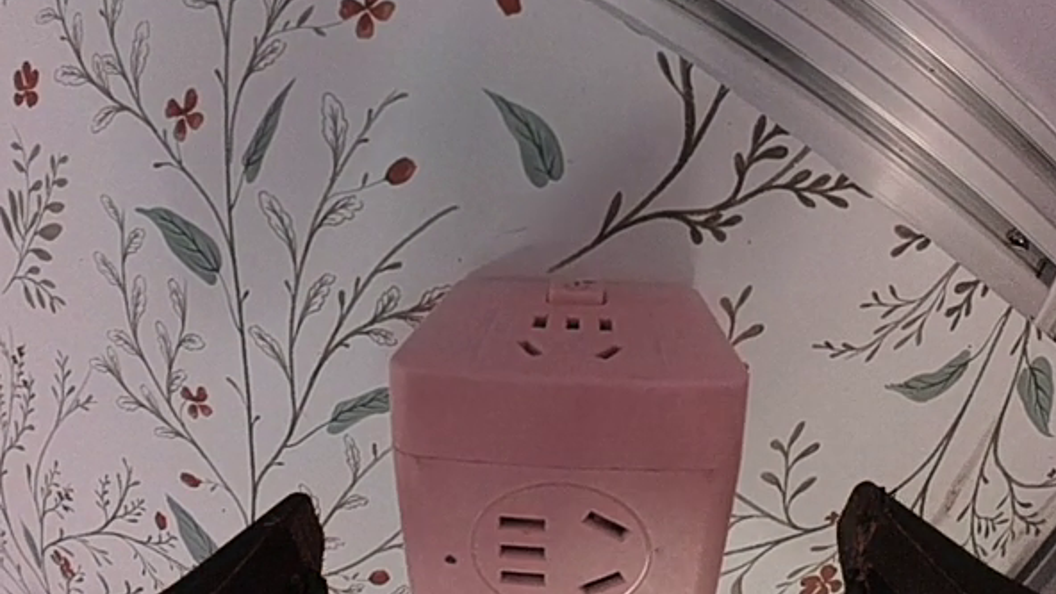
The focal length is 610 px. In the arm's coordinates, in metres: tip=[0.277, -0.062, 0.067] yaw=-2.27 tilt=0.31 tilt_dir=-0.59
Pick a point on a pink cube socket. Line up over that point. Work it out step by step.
Pink cube socket: at (568, 414)
Going straight down, the gripper lands at: (580, 531)
Error right in the image ≈ -0.002 m
Error up in the image ≈ 0.023 m
Image right, in the arm's axes = (cos(yaw), sin(yaw)) = (cos(-2.27), sin(-2.27)) = (-0.644, -0.765)
Image up, in the arm's axes = (-sin(yaw), cos(yaw)) = (0.765, -0.644)
Move = error right * image right + error up * image up = -0.002 * (-0.644, -0.765) + 0.023 * (0.765, -0.644) = (0.019, -0.013) m
New position = tip + move = (0.277, -0.062) + (0.019, -0.013) = (0.296, -0.075) m
Length of the move = sqrt(0.019^2 + (-0.013)^2) = 0.023 m
Lined up to begin with (within 0.02 m)? 0.023 >= 0.02, so no
